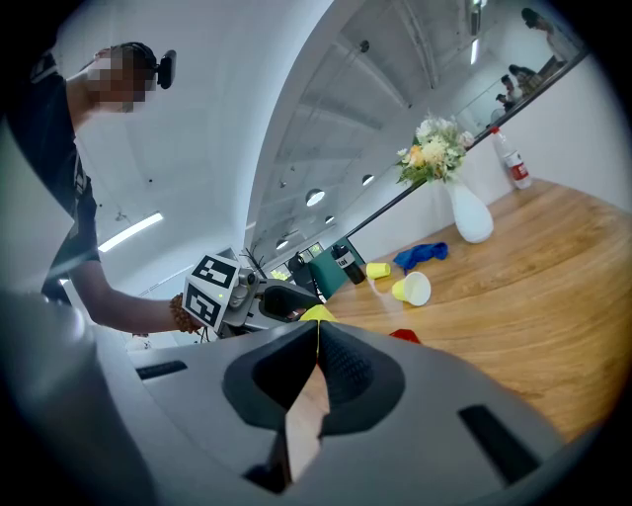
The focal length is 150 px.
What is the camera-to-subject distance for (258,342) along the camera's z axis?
0.214 ft

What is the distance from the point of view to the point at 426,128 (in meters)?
0.26

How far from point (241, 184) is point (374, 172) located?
490.6cm

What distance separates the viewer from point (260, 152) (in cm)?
126.8

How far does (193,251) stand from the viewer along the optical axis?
266.1cm

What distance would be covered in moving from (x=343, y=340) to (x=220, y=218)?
3914mm

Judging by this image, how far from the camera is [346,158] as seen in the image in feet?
15.21

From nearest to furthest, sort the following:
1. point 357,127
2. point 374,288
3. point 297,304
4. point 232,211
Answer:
point 297,304
point 374,288
point 232,211
point 357,127

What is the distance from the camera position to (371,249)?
0.88 meters

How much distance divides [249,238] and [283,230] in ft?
9.67

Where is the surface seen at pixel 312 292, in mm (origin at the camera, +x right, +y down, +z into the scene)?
(-53, 415, 1443)

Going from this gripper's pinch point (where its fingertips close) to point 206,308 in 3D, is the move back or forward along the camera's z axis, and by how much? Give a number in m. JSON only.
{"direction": "forward", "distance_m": 0.046}

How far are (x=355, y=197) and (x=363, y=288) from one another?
590.3cm

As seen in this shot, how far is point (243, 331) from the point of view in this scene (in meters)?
0.18

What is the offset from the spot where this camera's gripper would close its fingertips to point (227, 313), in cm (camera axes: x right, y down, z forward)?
(-11.1, 3.0, 6.2)

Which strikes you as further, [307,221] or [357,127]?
[307,221]

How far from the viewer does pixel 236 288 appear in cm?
19.8

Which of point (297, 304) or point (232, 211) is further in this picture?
point (232, 211)

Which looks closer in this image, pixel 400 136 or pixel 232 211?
pixel 232 211

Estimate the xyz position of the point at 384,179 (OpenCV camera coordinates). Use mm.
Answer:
(2477, -2630, 4962)

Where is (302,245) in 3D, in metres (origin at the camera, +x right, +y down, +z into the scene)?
(-0.637, -0.192, 6.193)

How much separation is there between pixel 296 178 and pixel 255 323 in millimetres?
4490

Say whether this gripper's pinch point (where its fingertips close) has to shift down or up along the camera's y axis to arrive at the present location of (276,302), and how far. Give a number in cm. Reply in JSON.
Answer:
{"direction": "down", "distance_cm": 4.1}

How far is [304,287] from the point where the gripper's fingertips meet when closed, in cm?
150.6

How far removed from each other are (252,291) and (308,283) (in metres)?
1.28

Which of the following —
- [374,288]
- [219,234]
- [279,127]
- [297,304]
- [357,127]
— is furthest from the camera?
[357,127]

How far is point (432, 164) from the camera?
0.26 meters
